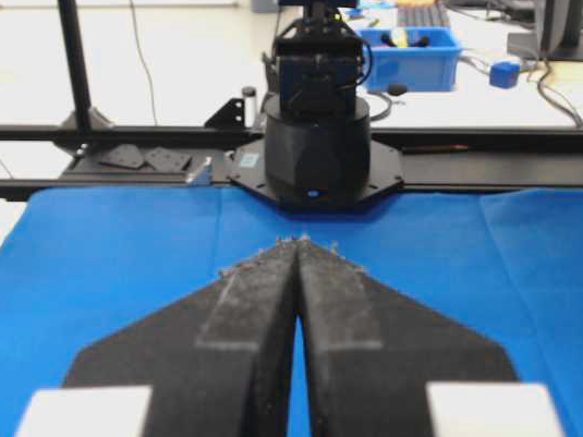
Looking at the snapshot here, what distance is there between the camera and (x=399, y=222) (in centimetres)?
75.6

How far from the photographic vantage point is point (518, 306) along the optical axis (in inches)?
24.77

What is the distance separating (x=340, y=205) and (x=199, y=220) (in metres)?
0.152

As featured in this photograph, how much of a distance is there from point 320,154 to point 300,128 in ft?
0.121

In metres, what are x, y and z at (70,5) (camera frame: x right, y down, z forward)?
(-0.272, -0.261, 0.881)

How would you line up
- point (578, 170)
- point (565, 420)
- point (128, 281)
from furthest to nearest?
1. point (578, 170)
2. point (128, 281)
3. point (565, 420)

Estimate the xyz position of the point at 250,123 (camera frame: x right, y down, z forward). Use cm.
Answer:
(-5.6, -12.9, 96.9)

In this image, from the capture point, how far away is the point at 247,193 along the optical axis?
81.2cm

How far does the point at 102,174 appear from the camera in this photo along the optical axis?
0.855 m

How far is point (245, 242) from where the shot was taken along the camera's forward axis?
72.1 centimetres

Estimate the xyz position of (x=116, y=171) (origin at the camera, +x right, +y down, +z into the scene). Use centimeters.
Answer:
(-21.2, -5.7, 86.4)

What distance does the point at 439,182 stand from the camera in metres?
0.840

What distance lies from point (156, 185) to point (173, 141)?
13.0 cm

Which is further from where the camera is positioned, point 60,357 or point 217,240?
point 217,240

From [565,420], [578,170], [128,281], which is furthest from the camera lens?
[578,170]

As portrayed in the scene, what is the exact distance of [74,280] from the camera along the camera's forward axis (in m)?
0.662

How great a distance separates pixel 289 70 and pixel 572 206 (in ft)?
1.159

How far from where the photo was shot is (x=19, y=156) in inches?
36.31

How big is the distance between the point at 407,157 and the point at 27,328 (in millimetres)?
506

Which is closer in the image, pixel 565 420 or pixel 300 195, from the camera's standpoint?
pixel 565 420

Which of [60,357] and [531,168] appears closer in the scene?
[60,357]

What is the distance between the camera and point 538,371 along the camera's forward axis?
0.556m

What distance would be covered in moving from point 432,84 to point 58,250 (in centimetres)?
85.4
